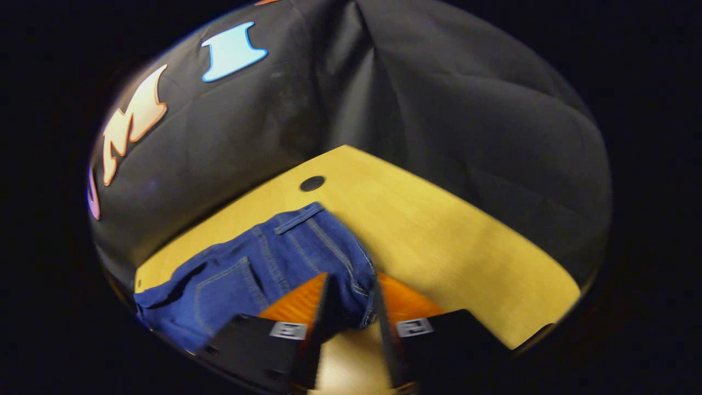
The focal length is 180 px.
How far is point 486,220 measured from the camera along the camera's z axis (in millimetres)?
166

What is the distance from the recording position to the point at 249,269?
0.16 meters

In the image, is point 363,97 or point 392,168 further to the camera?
point 363,97

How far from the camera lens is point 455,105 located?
40.1 centimetres

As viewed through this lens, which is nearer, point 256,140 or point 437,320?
point 437,320

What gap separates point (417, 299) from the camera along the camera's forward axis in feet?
0.28

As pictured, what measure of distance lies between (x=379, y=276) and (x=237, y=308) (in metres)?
0.16

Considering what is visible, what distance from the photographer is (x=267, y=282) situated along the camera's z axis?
149mm

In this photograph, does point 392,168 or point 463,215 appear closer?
point 463,215

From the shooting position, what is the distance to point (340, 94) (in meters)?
0.44

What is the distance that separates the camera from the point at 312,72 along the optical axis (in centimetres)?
34.9

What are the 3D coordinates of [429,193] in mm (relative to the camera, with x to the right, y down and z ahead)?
(113, -13, 236)

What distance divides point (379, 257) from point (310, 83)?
0.49 meters

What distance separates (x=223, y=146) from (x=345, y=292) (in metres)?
0.44

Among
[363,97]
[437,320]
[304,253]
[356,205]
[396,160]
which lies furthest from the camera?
[396,160]

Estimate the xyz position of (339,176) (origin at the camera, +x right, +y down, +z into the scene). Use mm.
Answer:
(-23, -55, 345)

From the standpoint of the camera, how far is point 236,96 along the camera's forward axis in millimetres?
277

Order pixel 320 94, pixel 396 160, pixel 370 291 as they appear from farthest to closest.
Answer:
pixel 396 160 > pixel 320 94 > pixel 370 291

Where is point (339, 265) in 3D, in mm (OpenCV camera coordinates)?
(-11, 69, 157)

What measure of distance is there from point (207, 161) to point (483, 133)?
795mm

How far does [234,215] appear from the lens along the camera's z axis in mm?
321

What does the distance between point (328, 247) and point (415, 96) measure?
0.60m

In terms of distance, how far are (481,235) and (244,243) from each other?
0.29 meters
